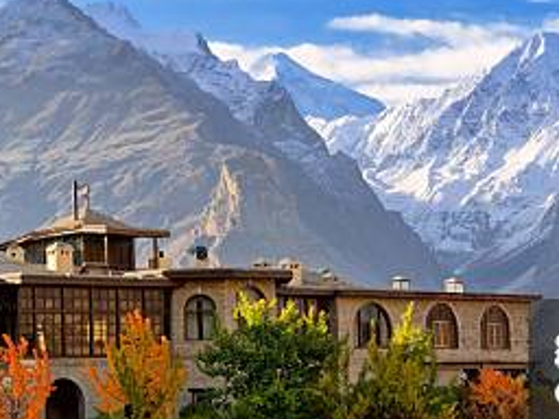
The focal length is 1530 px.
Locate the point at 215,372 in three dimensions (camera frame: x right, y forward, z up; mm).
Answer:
(-2205, 53219, -5608)

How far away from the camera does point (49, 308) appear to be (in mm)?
57233

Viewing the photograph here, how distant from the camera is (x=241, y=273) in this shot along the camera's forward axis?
60796mm

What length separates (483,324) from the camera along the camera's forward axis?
72.6 metres

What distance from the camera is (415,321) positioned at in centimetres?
6995

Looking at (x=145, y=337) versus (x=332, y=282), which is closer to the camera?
(x=145, y=337)

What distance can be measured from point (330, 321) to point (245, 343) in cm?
1555

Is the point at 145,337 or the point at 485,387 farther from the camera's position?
the point at 485,387

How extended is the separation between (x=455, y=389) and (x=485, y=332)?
1158 cm

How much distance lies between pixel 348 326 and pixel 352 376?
2.42 metres

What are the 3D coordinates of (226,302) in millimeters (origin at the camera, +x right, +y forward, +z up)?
(-2104, 61186, -3681)

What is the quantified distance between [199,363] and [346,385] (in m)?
6.39

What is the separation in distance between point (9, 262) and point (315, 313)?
12.7 m

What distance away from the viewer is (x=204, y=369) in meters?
53.6

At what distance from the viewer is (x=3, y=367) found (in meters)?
54.0

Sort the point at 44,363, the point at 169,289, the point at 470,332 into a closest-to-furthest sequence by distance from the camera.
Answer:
the point at 44,363, the point at 169,289, the point at 470,332

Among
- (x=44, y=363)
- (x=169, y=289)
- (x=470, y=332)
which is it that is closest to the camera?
(x=44, y=363)

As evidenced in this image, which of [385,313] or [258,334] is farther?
[385,313]

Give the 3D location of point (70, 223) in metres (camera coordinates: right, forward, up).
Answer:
(-8.78, 65.90, -0.61)

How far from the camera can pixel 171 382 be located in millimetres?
50632

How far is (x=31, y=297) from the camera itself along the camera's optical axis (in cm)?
5694

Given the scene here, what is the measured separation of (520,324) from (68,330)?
82.1 feet

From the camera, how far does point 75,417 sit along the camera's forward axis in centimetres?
5815
